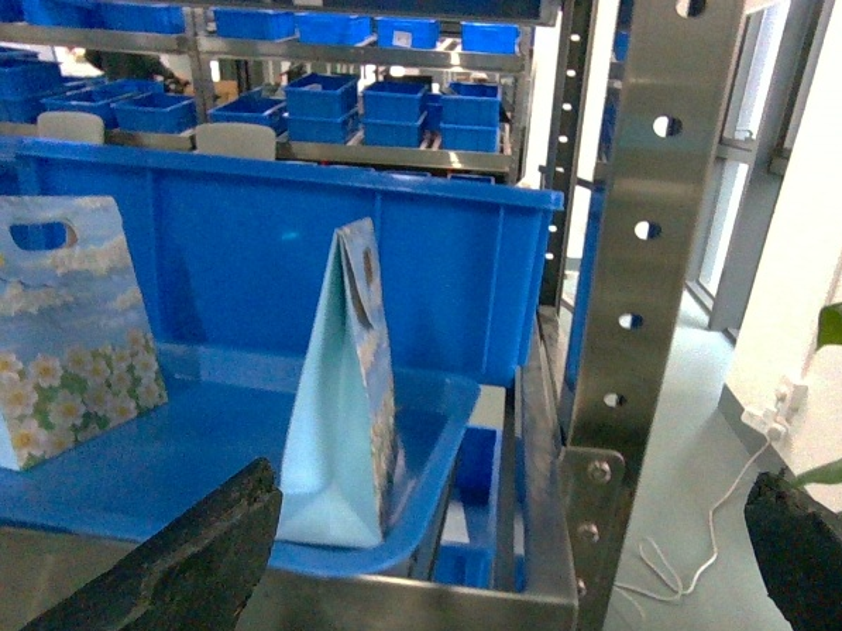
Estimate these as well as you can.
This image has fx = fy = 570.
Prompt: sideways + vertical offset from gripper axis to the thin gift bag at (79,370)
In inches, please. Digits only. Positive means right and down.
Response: (-10.2, 4.8)

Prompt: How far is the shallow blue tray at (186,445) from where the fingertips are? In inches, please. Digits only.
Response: 13.3

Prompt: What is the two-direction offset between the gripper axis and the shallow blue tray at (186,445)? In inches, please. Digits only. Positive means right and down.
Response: (-7.7, 6.8)

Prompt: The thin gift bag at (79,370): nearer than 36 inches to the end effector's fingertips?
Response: yes

